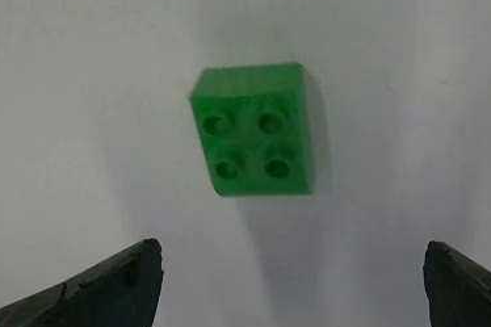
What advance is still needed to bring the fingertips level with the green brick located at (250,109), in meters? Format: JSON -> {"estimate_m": 0.031}
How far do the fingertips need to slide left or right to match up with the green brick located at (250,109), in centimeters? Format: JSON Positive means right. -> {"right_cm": -1.2}
